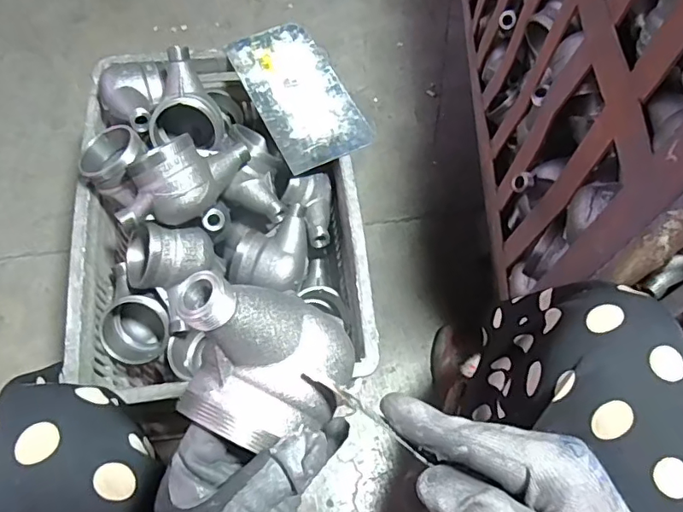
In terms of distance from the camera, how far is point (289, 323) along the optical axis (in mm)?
275

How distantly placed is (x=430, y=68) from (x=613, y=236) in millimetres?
833

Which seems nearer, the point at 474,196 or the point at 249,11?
the point at 474,196

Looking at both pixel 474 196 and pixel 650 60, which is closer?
pixel 650 60

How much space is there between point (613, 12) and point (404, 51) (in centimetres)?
76.6

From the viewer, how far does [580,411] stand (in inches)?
15.35

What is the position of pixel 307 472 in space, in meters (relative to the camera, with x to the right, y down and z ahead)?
(-0.016, 0.101, 0.248)

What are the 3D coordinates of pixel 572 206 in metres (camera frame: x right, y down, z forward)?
(0.255, -0.055, 0.586)

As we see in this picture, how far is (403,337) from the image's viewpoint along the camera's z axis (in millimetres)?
916

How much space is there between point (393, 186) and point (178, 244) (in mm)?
539

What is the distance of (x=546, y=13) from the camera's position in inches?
28.23

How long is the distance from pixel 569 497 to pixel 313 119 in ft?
1.967

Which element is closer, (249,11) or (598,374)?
(598,374)

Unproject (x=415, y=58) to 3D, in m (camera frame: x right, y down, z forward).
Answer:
(0.172, -0.461, 1.236)

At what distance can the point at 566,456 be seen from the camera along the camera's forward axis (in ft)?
0.797

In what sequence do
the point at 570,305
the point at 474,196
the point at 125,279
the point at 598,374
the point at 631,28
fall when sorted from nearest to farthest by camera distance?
the point at 598,374, the point at 570,305, the point at 631,28, the point at 125,279, the point at 474,196

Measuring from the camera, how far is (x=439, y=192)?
1060 millimetres

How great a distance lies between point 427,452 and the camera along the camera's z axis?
0.267m

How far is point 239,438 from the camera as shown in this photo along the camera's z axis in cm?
26.6

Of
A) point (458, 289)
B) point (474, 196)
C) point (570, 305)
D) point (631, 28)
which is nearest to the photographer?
point (570, 305)

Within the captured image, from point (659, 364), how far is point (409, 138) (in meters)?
0.806

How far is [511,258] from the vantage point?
78.1 centimetres

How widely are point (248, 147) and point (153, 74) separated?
0.176 m
